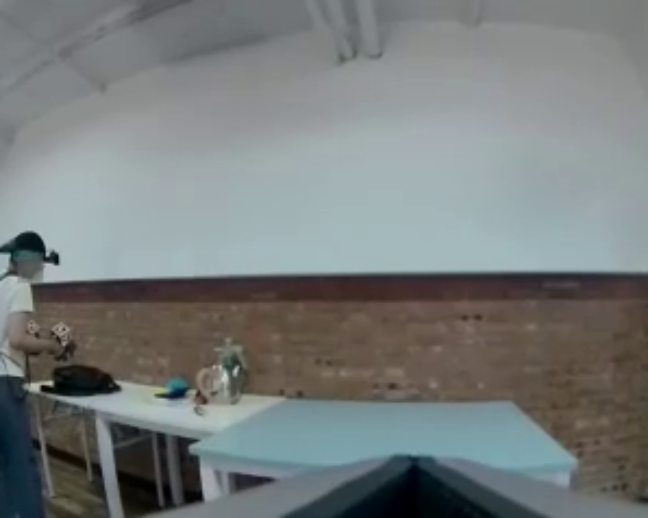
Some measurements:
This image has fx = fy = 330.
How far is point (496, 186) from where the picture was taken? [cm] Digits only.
150
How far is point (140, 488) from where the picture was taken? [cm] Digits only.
197
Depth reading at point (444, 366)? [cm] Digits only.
152
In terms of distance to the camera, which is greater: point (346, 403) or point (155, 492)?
point (155, 492)
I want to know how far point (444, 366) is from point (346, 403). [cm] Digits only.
54
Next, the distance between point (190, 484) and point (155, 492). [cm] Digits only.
36
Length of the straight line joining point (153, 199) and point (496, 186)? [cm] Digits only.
202
